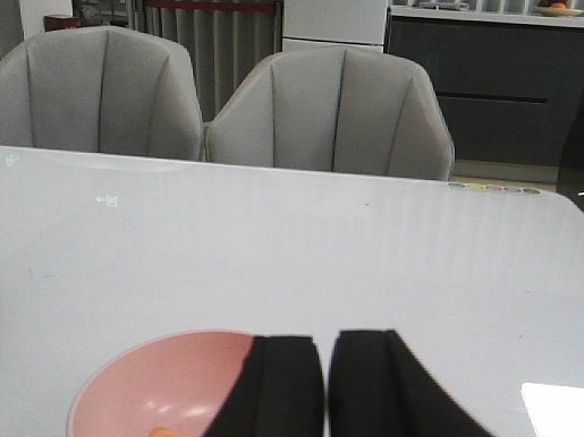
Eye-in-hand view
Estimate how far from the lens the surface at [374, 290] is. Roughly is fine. 54 centimetres.
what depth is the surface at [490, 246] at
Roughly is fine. 65 centimetres.
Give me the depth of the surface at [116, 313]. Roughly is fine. 49 centimetres.
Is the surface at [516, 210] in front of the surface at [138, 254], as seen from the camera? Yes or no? No.
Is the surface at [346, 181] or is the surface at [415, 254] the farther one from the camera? The surface at [346, 181].
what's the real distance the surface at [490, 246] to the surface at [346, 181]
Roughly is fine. 26 centimetres.
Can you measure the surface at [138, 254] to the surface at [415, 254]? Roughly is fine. 30 centimetres.
